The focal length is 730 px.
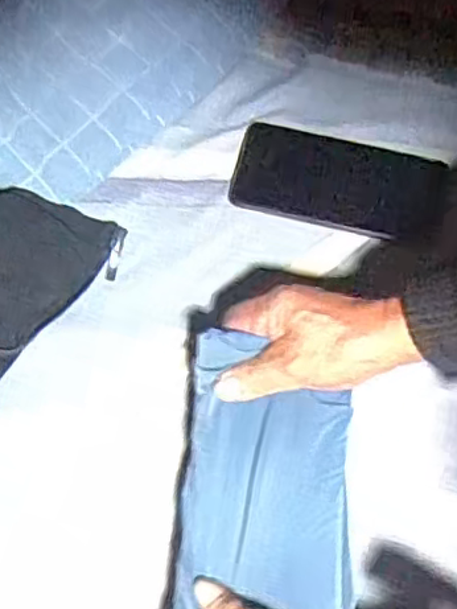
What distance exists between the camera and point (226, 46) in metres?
0.632

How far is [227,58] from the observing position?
2.079 ft

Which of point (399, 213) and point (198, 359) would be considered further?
point (399, 213)

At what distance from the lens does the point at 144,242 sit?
603mm

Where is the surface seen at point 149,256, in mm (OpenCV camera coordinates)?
(-64, -38, 600)

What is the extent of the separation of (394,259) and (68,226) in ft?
0.851

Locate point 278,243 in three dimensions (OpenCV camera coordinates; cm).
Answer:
(4.0, -4.9, 59.9)

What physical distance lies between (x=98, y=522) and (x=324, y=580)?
0.617 feet

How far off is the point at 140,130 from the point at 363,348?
0.278 meters

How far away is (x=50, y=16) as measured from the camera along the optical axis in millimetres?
605

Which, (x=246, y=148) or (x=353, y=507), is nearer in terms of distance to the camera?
(x=353, y=507)

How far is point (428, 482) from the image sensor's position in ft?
1.796

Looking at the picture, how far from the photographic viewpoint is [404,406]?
55.5 cm

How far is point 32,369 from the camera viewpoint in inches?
22.78

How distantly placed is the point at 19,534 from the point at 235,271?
267 mm

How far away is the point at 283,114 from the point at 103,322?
0.231 meters

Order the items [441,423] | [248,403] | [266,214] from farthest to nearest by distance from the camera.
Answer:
1. [266,214]
2. [441,423]
3. [248,403]

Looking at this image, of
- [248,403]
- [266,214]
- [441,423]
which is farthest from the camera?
[266,214]

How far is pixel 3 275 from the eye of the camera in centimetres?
54.6

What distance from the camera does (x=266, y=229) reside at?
23.76 inches

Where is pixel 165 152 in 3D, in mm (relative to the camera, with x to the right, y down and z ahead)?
(-53, -126, 618)

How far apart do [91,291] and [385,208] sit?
24.7 centimetres

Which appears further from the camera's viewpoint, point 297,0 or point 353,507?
point 297,0
